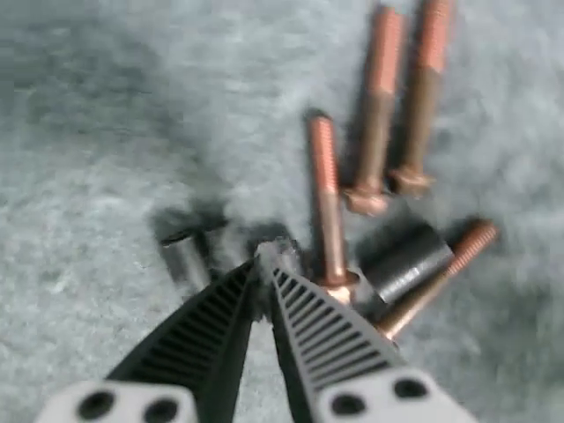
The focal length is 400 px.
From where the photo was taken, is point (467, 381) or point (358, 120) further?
point (467, 381)

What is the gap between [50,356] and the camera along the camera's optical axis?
6.95 inches

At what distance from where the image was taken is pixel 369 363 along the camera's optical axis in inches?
3.37

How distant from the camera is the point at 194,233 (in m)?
0.159

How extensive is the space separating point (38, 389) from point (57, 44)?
0.149 metres

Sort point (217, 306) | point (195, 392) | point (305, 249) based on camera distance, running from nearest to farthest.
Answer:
point (195, 392), point (217, 306), point (305, 249)

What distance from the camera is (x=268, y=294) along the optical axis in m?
0.121

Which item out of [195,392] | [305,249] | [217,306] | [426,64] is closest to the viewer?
[195,392]

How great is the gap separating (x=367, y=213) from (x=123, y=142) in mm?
99

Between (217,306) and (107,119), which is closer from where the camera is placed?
(217,306)

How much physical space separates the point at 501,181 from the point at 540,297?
0.055m

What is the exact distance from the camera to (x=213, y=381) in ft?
0.276

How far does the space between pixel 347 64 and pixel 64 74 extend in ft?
0.349

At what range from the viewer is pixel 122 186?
0.525 feet

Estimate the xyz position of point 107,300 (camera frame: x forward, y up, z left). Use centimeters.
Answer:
(17.1, -3.8, 7.5)

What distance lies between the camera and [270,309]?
0.120 metres

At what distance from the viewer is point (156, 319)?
0.571 feet

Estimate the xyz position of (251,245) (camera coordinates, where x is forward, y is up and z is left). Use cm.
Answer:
(16.6, -1.4, 1.3)

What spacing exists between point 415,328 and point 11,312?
0.576 ft

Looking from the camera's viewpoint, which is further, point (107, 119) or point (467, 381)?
point (467, 381)

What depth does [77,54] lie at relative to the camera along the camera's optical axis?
0.148m

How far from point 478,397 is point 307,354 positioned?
136mm

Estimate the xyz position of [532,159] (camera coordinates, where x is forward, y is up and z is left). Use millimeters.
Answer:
(159, 21, -100)
